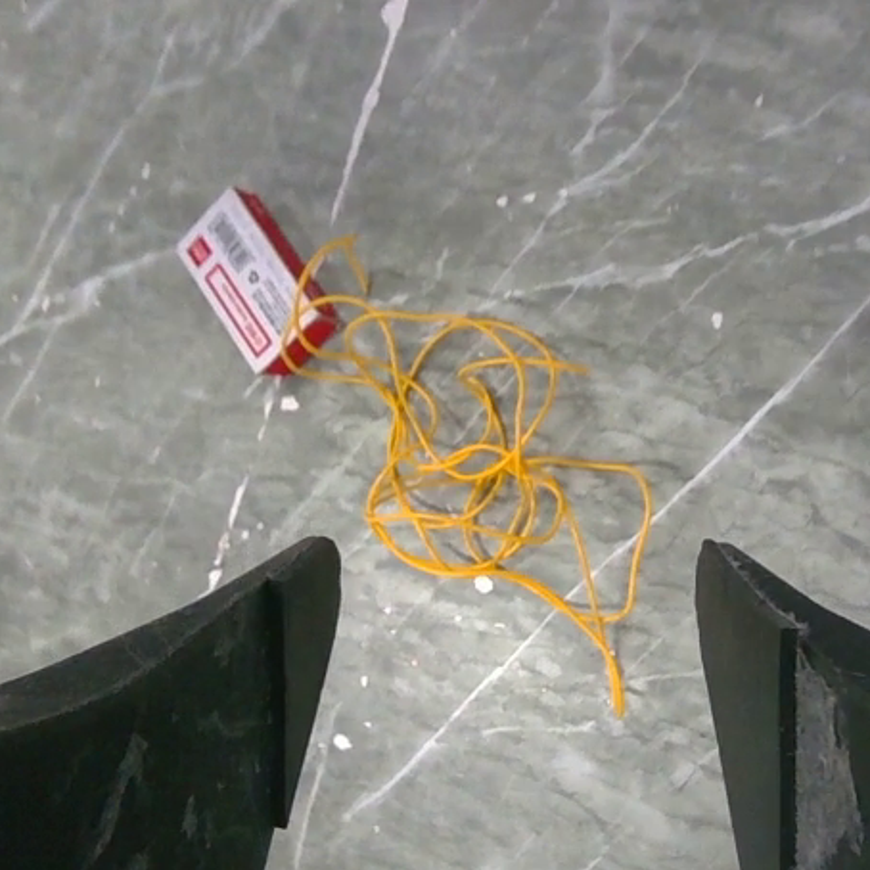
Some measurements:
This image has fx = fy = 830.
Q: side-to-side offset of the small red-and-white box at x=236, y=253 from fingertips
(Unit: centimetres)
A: Left: 12.1 cm
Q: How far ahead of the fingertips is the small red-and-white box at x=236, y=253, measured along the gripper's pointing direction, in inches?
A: 7.7 in
